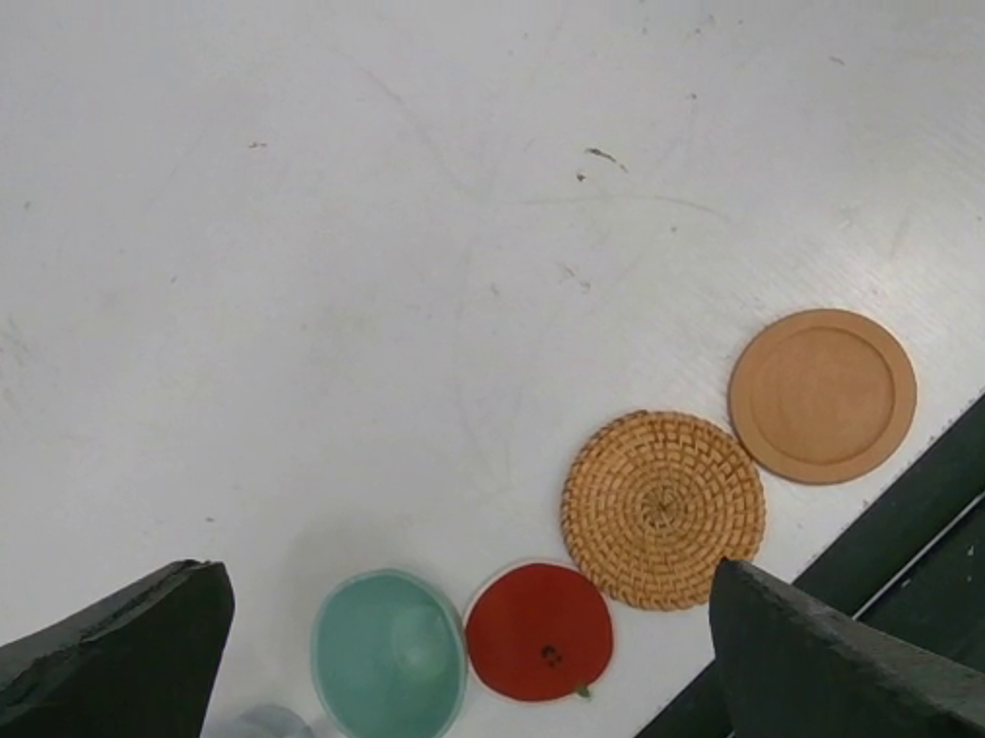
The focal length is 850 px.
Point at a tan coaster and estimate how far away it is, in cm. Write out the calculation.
Position in the image: (663, 494)
Endpoints: (588, 576), (732, 438)
Span in the image = √((732 - 588)² + (576 - 438)²) = 199 px
Real span ≈ 10.7 cm
Distance from the camera = focal length × real span / span in the image = 850 × 10.7 / 199 = 45.7 cm
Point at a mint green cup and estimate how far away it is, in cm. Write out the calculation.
Position in the image: (389, 645)
Endpoints: (326, 598), (451, 723)
Span in the image = √((451 - 326)² + (723 - 598)²) = 177 px
Real span ≈ 9.4 cm
Distance from the camera = focal length × real span / span in the image = 850 × 9.4 / 177 = 45.1 cm
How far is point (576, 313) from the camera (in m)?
0.47
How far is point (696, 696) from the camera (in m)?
0.46
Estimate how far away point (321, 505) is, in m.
0.51
